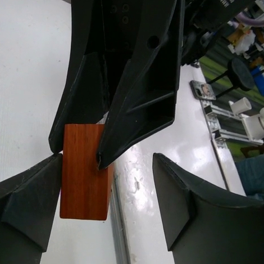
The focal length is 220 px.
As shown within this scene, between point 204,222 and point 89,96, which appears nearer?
point 204,222

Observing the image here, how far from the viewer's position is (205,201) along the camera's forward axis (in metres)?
0.069

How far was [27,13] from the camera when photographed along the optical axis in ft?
1.636

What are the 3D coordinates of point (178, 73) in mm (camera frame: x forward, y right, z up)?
(160, 33, 41)

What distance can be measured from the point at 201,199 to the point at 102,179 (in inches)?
2.88

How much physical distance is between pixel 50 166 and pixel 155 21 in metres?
0.106

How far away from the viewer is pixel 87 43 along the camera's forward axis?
15.2 cm

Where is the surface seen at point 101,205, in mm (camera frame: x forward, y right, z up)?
(132, -18, -44)

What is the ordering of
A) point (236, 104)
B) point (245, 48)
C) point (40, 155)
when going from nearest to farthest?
point (40, 155) → point (236, 104) → point (245, 48)

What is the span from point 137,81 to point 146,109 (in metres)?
0.034

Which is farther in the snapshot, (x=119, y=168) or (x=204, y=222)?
(x=119, y=168)

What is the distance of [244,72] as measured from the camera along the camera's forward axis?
2183 mm

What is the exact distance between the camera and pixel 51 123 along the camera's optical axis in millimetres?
431

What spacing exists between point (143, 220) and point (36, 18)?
0.537m

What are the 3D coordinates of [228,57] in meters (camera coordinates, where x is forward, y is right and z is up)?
(4.530, 1.925, 1.485)

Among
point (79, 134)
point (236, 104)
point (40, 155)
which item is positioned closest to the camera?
point (79, 134)

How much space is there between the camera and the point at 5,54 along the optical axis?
0.420m

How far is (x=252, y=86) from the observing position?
2.165m

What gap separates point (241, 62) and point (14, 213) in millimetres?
2544

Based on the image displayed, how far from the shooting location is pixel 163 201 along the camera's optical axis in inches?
4.64

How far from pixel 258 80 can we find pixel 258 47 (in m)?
0.676

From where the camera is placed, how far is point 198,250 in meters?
0.072

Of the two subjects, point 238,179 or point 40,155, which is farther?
point 238,179
